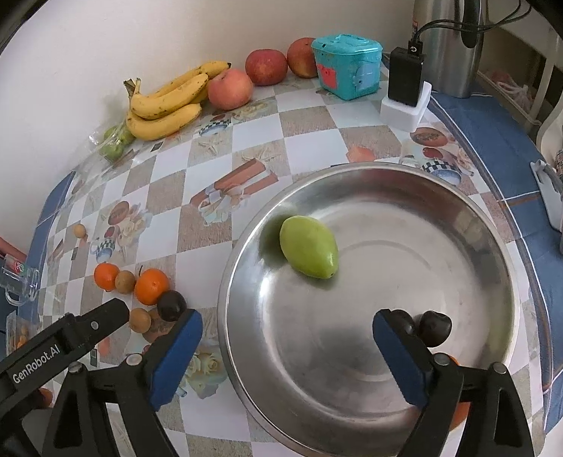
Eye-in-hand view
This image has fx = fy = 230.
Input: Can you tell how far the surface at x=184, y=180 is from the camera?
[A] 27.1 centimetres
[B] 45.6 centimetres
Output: A
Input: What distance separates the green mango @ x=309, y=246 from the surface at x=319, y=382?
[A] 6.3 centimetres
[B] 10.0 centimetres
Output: B
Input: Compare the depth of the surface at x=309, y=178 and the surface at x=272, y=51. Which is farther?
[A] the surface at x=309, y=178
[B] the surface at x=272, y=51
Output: B
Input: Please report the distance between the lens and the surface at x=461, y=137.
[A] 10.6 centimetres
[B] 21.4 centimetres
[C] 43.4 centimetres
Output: B
